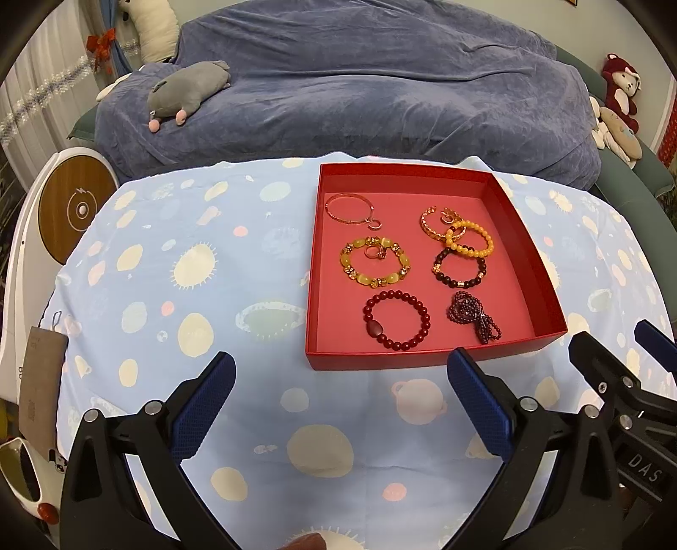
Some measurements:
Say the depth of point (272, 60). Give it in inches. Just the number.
34.3
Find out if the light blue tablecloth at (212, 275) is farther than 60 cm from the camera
No
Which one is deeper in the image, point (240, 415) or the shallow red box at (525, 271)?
shallow red box at (525, 271)
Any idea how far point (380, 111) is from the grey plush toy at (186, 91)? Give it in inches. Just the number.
28.3
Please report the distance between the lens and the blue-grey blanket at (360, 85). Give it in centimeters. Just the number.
76.1
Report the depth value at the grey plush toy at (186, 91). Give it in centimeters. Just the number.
66.7
